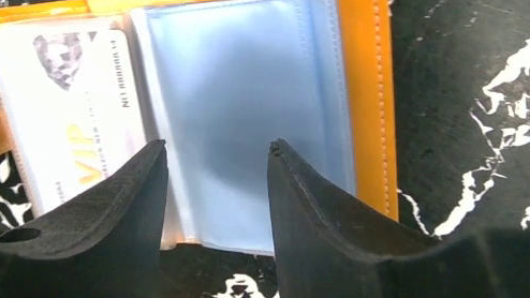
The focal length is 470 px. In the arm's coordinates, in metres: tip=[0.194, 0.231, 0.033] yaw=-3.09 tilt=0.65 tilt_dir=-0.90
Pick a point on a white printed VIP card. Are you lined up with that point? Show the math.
White printed VIP card: at (58, 63)
Going straight down, the gripper lands at: (229, 134)
Error right in the image: about -0.064 m
Error up in the image: about 0.019 m
Image right, in the arm's axes = (cos(yaw), sin(yaw)) = (cos(-3.09), sin(-3.09)) = (-0.999, -0.052)
Image up, in the arm's axes = (-sin(yaw), cos(yaw)) = (0.052, -0.999)
Move = error right * image right + error up * image up = -0.064 * (-0.999, -0.052) + 0.019 * (0.052, -0.999) = (0.065, -0.016) m
Goal = tip + move = (0.194, 0.231) + (0.065, -0.016) = (0.259, 0.215) m
Length of the move = sqrt(0.065^2 + (-0.016)^2) = 0.067 m
Lined up (within 0.02 m)? 0.067 >= 0.02, so no
